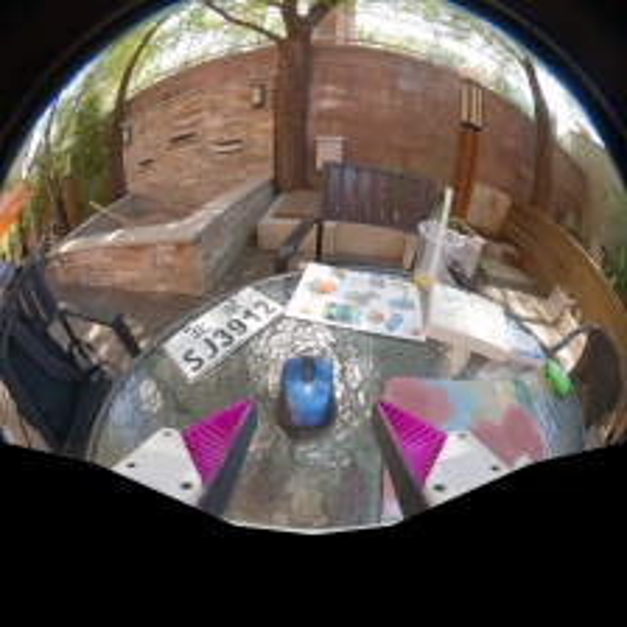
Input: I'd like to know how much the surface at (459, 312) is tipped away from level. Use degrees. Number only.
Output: 2
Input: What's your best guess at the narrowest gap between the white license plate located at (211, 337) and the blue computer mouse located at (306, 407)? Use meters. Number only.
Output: 0.079
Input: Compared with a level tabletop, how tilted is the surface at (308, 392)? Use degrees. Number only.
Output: 1
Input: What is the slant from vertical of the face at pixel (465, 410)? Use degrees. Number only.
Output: 89
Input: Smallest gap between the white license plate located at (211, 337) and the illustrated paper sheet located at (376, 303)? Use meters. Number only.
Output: 0.009
